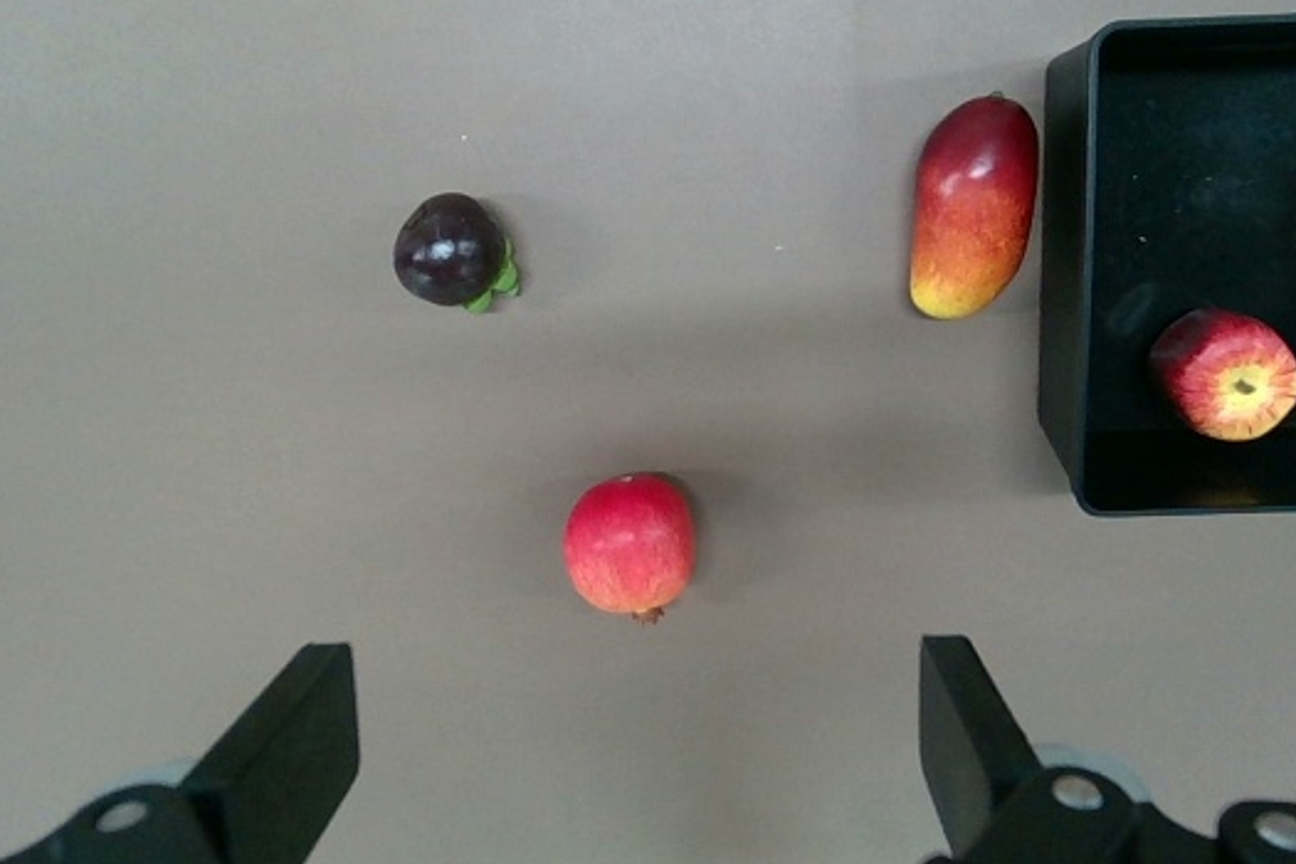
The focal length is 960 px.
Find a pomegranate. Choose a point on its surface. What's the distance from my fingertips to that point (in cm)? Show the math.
Where the fingertips would meet: at (643, 661), depth ≈ 16.4 cm
Pomegranate: at (628, 544), depth ≈ 52.6 cm
Ahead = object depth - fingertip depth = 52.6 - 16.4 = 36.2 cm
Right of the fingertips ≈ -3.1 cm
Down from the fingertips ≈ 7.2 cm
Total distance = √(ahead² + right² + down²) = √(36.2² + (-3.1)² + 7.2²) = 37.0 cm
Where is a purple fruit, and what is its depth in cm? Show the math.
Location: (450, 253)
Opposite edges: (393, 251), (512, 251)
Span in the image = 512 - 393 = 119 px
Actual span ≈ 6.3 cm
Depth = focal length × actual span / span in the image = 960 × 6.3 / 119 = 50.8 cm
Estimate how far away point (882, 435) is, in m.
0.573
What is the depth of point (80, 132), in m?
0.563
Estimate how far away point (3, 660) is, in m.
0.635
